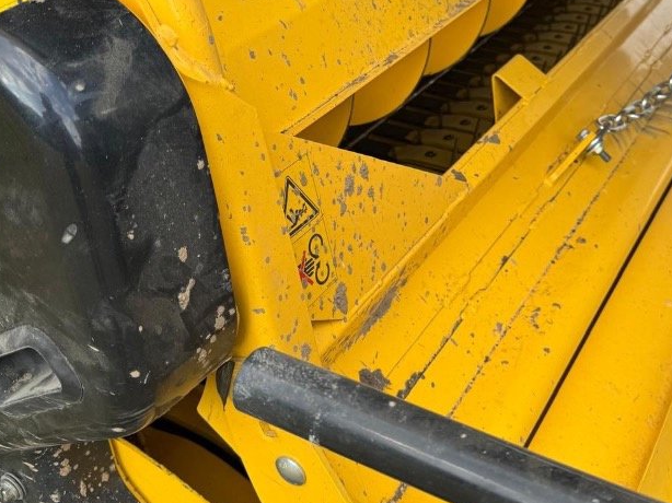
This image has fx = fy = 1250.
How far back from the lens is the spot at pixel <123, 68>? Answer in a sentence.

The camera sees the spot at pixel <123, 68> at a depth of 0.879 metres.

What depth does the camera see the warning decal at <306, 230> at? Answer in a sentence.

Seen from the camera, the warning decal at <306, 230> lies at a depth of 1.072 metres.

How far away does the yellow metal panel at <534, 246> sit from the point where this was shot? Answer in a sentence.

Seen from the camera, the yellow metal panel at <534, 246> lies at a depth of 1.455 metres.

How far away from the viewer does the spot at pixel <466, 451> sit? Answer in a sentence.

The spot at pixel <466, 451> has a depth from the camera of 0.852 metres.

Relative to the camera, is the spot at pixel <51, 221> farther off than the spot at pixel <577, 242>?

nope

